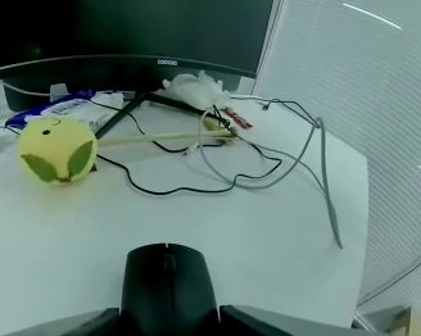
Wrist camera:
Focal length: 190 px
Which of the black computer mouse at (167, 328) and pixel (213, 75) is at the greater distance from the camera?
Pixel (213, 75).
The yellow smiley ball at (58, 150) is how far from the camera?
6 inches.
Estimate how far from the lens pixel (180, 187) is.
9 inches.
